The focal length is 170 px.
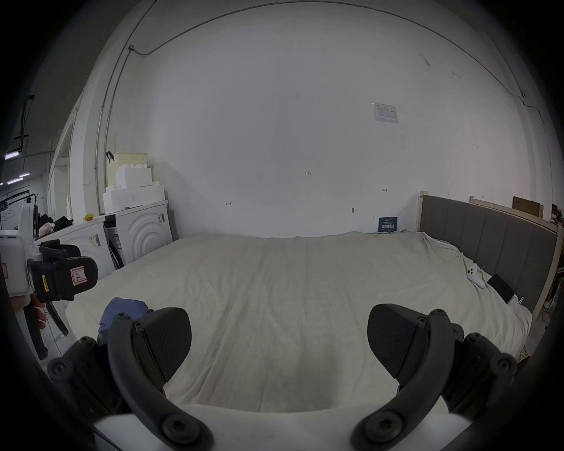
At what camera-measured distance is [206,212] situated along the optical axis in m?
1.373

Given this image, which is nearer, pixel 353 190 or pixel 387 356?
pixel 387 356

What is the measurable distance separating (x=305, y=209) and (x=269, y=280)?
72.5 centimetres

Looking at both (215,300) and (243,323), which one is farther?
(215,300)

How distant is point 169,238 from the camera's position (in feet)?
4.268

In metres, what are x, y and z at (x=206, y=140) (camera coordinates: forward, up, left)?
(1.220, 0.730, 0.653)

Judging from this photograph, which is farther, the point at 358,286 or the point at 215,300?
the point at 358,286

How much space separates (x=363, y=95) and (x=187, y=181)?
167.8 centimetres

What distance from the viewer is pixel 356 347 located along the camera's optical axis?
320 millimetres

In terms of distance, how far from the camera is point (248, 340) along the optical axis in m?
0.373

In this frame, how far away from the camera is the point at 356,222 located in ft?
4.019

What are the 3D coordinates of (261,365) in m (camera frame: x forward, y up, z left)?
(0.297, -0.324, 0.048)

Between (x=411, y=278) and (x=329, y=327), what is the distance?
43.0 cm

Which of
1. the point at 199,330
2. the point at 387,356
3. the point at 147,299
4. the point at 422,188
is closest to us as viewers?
the point at 387,356

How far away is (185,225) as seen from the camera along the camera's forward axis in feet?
4.720

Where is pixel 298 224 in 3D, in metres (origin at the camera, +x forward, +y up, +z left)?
(1.287, 0.011, -0.124)

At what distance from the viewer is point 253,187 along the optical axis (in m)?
1.266

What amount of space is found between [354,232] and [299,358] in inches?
42.18

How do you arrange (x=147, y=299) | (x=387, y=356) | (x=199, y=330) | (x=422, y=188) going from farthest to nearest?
(x=422, y=188)
(x=147, y=299)
(x=199, y=330)
(x=387, y=356)

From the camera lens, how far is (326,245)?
3.285 ft

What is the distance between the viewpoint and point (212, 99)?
111.4cm

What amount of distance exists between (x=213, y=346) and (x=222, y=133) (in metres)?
1.408

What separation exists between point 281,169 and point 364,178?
2.079 feet
